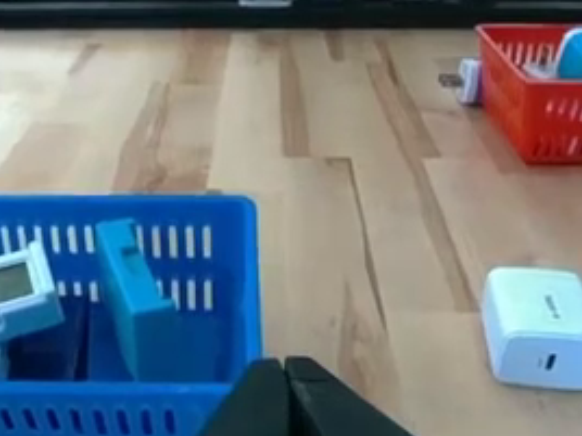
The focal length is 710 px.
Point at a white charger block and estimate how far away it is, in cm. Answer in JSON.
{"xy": [543, 330], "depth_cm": 26.4}
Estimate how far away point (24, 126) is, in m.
0.49
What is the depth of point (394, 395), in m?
0.28
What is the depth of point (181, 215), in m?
0.29
